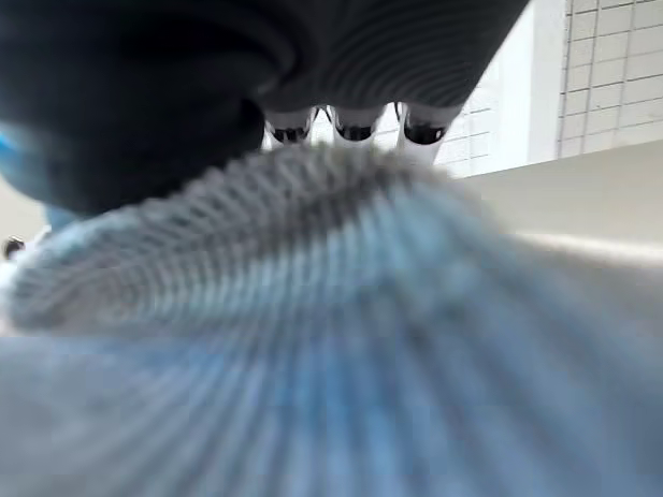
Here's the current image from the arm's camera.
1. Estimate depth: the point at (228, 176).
About 3.0 in.
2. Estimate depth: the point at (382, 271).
About 2.9 in.
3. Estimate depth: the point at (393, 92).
About 3.2 in.
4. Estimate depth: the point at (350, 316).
About 2.7 in.
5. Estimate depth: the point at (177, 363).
About 2.4 in.
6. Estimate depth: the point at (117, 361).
About 2.3 in.
